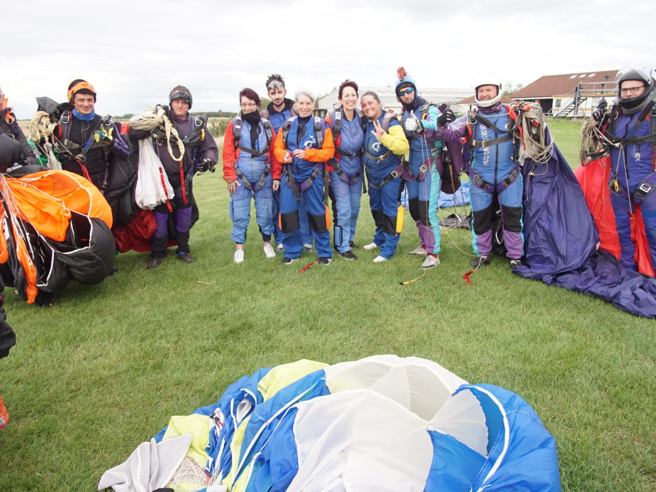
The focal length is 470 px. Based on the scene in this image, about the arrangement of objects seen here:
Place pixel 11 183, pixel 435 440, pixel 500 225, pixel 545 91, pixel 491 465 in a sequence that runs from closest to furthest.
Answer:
pixel 491 465 → pixel 435 440 → pixel 11 183 → pixel 500 225 → pixel 545 91

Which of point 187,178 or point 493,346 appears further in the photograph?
point 187,178

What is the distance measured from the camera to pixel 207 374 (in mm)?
3205

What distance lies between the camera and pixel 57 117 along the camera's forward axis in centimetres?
472

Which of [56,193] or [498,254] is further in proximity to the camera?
[498,254]

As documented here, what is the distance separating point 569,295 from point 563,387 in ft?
5.16

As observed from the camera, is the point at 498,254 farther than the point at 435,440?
Yes

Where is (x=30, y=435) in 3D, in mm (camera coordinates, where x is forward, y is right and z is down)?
(2675, -1690, 1077)

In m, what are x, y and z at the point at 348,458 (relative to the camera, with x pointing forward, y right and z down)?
(1.83, 0.08, 0.83)

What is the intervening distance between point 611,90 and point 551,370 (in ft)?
122

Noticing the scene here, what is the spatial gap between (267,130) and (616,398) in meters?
4.04

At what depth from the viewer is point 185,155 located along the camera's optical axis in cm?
527

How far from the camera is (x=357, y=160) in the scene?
5245 millimetres

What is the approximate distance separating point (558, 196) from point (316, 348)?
3.07 meters

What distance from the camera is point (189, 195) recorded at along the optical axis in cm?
536

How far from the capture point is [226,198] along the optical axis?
376 inches

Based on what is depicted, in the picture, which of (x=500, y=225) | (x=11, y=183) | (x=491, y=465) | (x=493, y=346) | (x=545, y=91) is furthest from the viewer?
(x=545, y=91)

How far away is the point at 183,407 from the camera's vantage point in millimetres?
2874

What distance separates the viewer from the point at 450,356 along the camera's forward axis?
130 inches

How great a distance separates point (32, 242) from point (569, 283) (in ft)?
15.9

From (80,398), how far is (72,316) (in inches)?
54.4

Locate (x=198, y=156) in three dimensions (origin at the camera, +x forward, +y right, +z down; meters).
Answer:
(5.45, -1.49, -1.04)

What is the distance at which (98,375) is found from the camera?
326 centimetres
